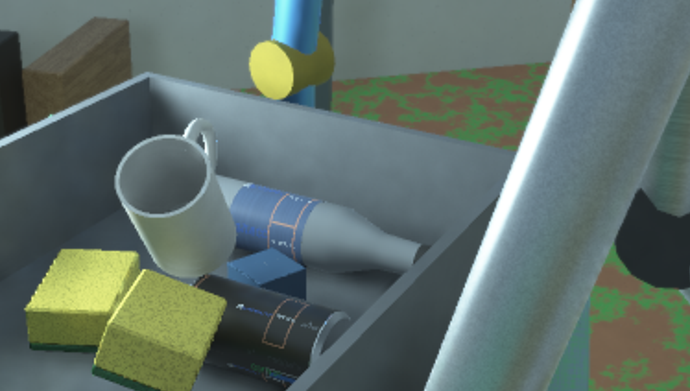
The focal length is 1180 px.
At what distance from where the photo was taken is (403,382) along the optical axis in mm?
818

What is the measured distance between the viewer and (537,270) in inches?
16.52

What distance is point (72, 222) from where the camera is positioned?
1089 millimetres

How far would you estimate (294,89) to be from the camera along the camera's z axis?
3.749 feet

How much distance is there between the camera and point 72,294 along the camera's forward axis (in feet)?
3.035

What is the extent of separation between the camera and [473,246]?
2.928ft

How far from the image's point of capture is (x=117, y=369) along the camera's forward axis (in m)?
0.770
